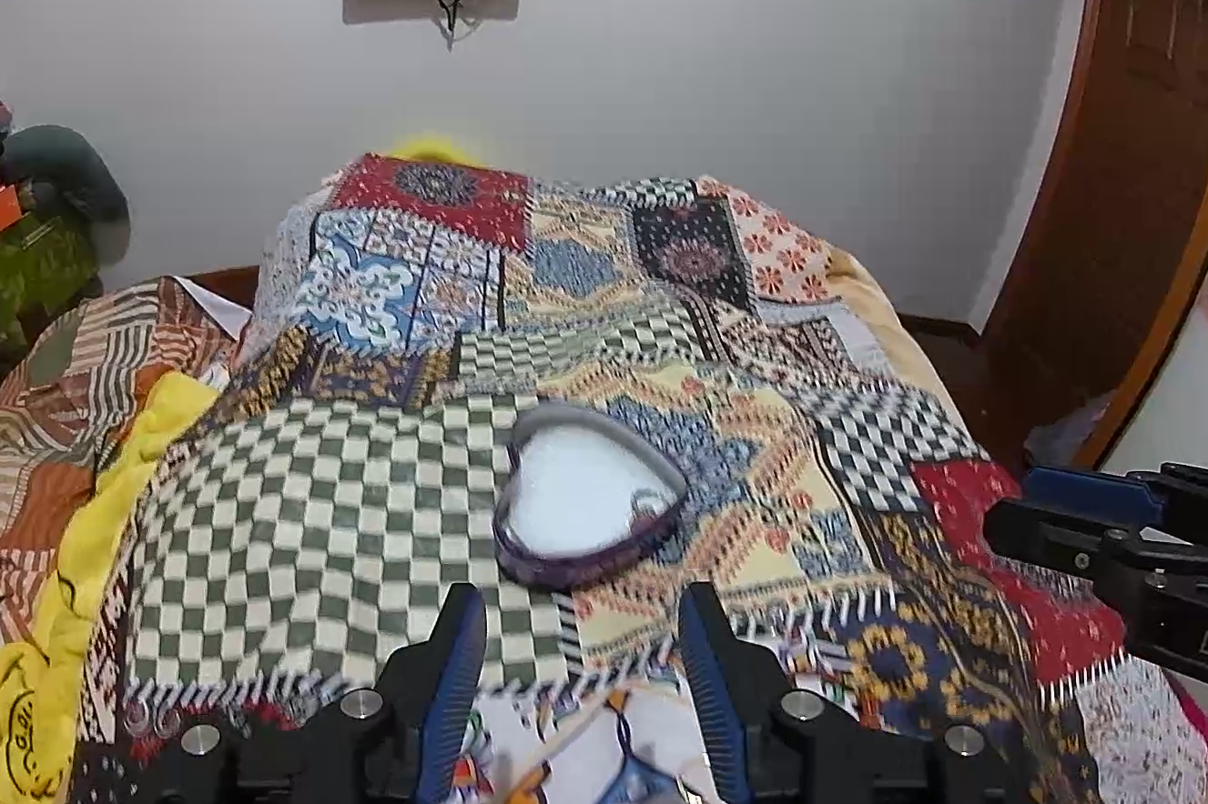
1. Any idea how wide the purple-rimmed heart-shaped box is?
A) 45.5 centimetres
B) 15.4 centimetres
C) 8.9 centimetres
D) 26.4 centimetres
C
